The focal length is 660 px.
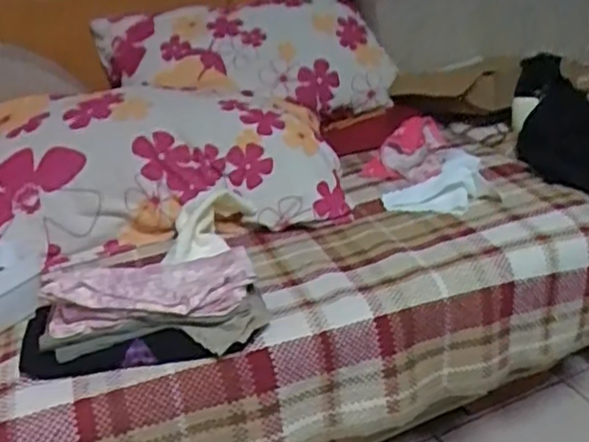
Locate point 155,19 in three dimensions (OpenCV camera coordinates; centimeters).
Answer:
(-29.1, -42.3, 139.3)

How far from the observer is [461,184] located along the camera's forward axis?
3.756ft

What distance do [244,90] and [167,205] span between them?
37.5cm

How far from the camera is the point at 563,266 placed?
1015 mm

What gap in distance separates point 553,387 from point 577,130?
1.662ft

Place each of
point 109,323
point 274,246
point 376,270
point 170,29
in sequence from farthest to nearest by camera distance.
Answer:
point 170,29 > point 274,246 > point 376,270 > point 109,323

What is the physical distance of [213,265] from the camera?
90.9cm

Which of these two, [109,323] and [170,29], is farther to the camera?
[170,29]

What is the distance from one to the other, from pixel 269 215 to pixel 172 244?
17.0cm

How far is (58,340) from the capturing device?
0.81 metres

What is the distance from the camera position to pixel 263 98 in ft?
4.69

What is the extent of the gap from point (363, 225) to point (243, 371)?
1.350 feet

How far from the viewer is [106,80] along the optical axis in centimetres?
170.9

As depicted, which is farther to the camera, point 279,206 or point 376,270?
point 279,206

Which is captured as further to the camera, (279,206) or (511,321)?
(279,206)

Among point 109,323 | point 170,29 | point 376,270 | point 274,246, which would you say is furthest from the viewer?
point 170,29

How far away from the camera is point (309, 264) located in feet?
3.40

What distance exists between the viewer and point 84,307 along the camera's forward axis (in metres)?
0.83

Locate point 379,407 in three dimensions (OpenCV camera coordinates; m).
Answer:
(0.116, 0.257, 0.904)

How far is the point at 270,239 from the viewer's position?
1.11 metres

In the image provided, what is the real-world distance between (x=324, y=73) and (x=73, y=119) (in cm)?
56.3

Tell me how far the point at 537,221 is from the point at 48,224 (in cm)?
79.4

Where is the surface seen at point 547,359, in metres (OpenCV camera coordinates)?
(0.409, 0.223, 1.056)
